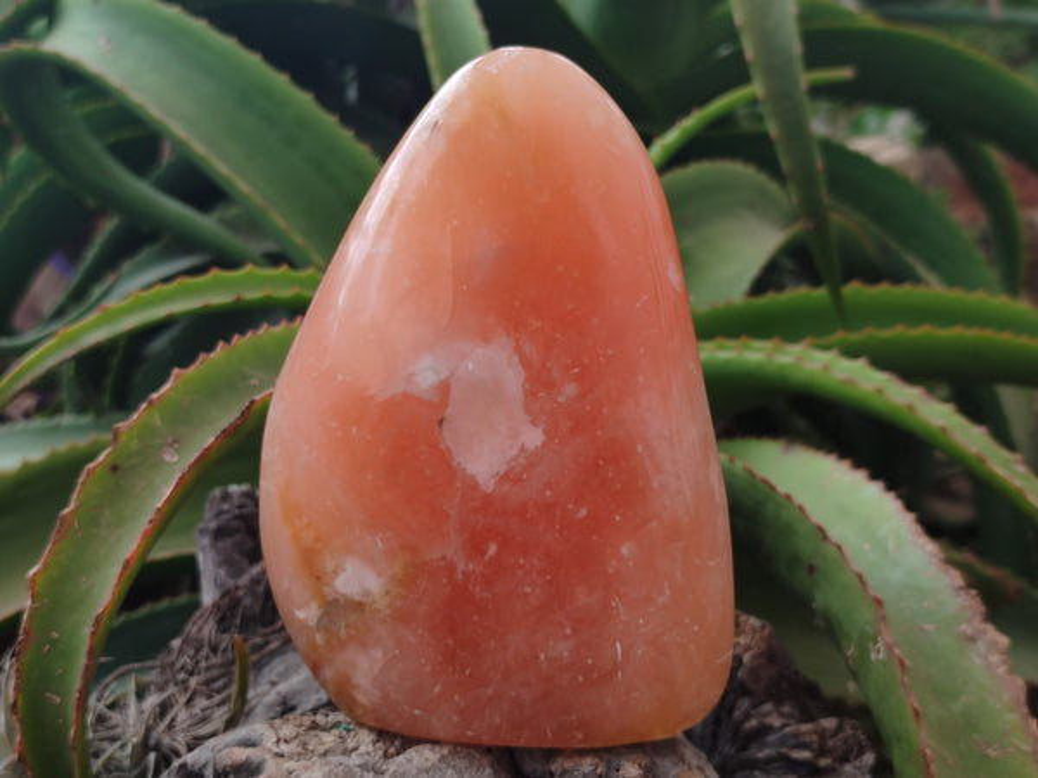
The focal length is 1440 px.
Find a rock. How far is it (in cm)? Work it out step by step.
Position in the image: (504, 438)
Edges: (499, 49), (509, 744)
Size in the image = sqrt((509 - 499)^2 + (744 - 49)^2) = 695 px
Physical size: about 12.2 cm
Depth = focal length * physical size / size in the image = 1440 * 12.2 / 695 = 25.3 cm
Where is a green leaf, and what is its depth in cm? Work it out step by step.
Position in the image: (879, 206)
Edges: (699, 137), (997, 279)
Size in the image = sqrt((997 - 699)^2 + (279 - 137)^2) = 330 px
Physical size: about 11.5 cm
Depth = focal length * physical size / size in the image = 1440 * 11.5 / 330 = 50.2 cm
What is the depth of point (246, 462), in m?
0.34
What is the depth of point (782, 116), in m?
0.31
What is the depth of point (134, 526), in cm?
27.5
